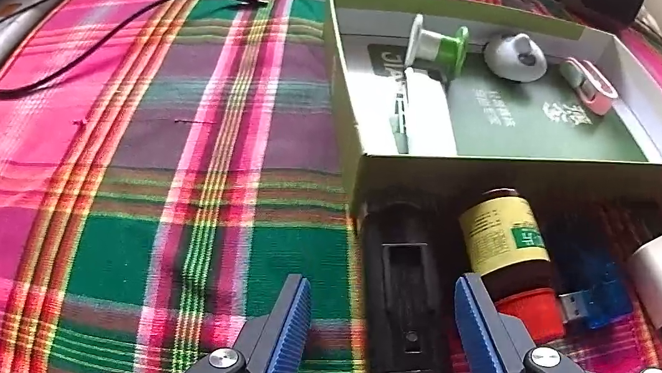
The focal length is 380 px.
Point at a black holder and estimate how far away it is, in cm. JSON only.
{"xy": [405, 302], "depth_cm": 11.3}
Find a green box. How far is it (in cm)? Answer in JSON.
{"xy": [531, 176], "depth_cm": 14.7}
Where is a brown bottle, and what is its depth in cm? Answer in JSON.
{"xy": [506, 254], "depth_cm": 12.0}
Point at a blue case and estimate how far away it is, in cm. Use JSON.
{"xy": [593, 285], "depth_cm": 14.0}
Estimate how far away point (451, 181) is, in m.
0.14
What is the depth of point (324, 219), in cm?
15.1
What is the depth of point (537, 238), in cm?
12.7
